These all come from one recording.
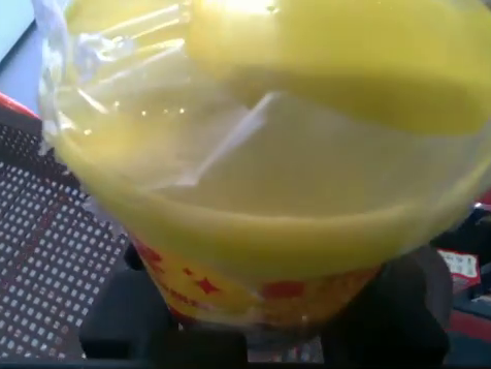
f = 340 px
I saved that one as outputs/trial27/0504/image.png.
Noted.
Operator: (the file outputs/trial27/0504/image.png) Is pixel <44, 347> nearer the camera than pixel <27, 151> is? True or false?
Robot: true
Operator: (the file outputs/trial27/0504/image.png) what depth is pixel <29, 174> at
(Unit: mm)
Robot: 380
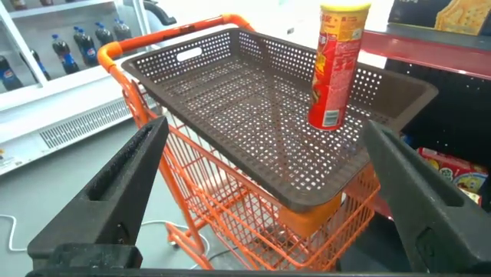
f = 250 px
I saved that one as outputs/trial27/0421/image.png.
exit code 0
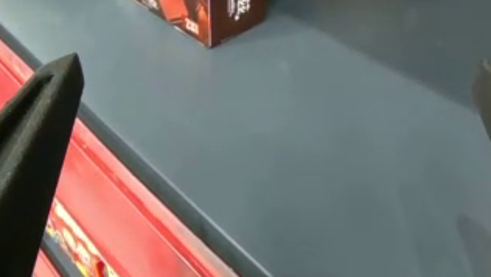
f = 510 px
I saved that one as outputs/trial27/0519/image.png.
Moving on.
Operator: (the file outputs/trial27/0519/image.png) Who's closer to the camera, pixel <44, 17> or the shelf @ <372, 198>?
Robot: shelf @ <372, 198>
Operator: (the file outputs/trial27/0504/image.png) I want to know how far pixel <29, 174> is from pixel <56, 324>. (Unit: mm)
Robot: 181
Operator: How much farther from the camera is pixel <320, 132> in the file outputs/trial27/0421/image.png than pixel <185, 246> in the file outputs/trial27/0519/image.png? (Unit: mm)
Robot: 246
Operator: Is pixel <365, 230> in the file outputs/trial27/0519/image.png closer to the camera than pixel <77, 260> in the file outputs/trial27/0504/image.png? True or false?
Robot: true
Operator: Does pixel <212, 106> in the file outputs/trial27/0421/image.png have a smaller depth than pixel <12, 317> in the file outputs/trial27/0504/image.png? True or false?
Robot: false
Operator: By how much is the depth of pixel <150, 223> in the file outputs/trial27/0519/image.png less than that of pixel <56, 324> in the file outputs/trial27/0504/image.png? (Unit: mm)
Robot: 80
